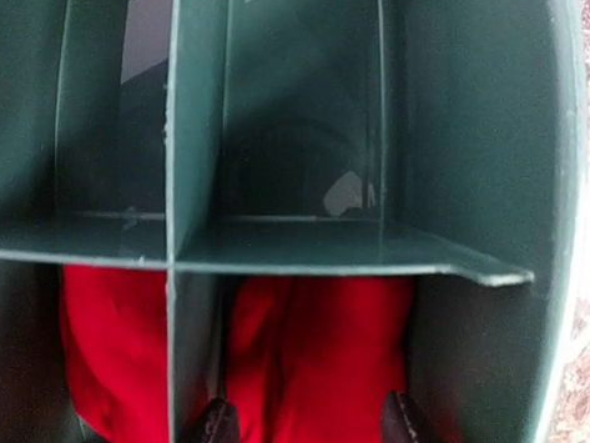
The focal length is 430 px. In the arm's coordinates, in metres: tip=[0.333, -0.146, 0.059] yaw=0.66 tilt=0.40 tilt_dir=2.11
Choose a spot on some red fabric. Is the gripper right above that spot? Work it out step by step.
Red fabric: pixel (314, 355)
Spot straight below the gripper: (306, 386)
Gap right in the picture ≈ 0.002 m
Gap up in the picture ≈ 0.010 m
Picture right, in the arm's axes = (cos(yaw), sin(yaw)) = (cos(0.66), sin(0.66)) = (0.790, 0.613)
Picture up, in the arm's axes = (-sin(yaw), cos(yaw)) = (-0.613, 0.790)
Move = gap right × picture right + gap up × picture up = 0.002 × (0.790, 0.613) + 0.010 × (-0.613, 0.790) = (-0.005, 0.009) m
Target = tip + move = (0.333, -0.146) + (-0.005, 0.009) = (0.328, -0.137) m
Length of the move = √((-0.005)² + 0.009²) = 0.010 m
Lined up (within 0.02 m)? 0.010 < 0.02, so yes
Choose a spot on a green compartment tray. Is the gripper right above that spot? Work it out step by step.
Green compartment tray: pixel (104, 43)
Spot straight below the gripper: (306, 386)
Gap right in the picture ≈ -0.063 m
Gap up in the picture ≈ 0.101 m
Picture right, in the arm's axes = (cos(yaw), sin(yaw)) = (cos(0.66), sin(0.66)) = (0.790, 0.613)
Picture up, in the arm's axes = (-sin(yaw), cos(yaw)) = (-0.613, 0.790)
Move = gap right × picture right + gap up × picture up = -0.063 × (0.790, 0.613) + 0.101 × (-0.613, 0.790) = (-0.112, 0.041) m
Target = tip + move = (0.333, -0.146) + (-0.112, 0.041) = (0.221, -0.105) m
Length of the move = √((-0.112)² + 0.041²) = 0.119 m
Lined up (within 0.02 m)? 0.119 ≥ 0.02, so no
